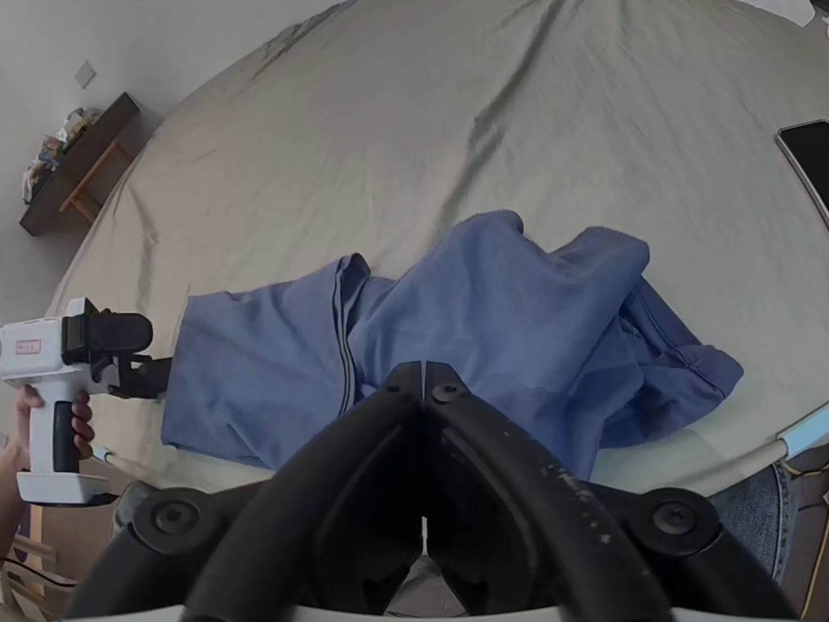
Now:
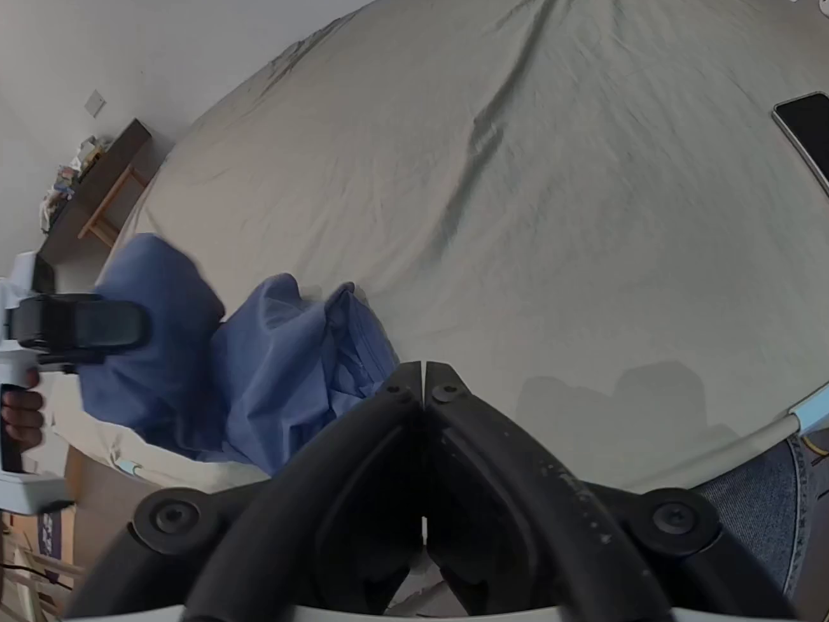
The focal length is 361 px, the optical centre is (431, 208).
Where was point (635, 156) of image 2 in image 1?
[639, 169]
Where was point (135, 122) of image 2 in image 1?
[124, 96]
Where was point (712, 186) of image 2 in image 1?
[714, 205]
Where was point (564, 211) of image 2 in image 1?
[564, 219]
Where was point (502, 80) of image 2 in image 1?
[505, 80]
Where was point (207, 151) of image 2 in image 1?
[195, 129]
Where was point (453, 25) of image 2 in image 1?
[456, 19]
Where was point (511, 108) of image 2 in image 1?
[513, 109]
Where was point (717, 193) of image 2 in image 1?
[719, 214]
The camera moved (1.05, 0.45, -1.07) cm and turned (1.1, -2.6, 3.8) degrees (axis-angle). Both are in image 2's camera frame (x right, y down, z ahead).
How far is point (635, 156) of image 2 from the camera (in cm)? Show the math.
Same point in image 1: (639, 169)
Lens distortion: too large to triangulate
Depth by eye ≈ 27.1 cm
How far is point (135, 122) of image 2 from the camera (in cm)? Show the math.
Same point in image 1: (124, 96)
Lens distortion: too large to triangulate
Depth by eye ≈ 147.8 cm
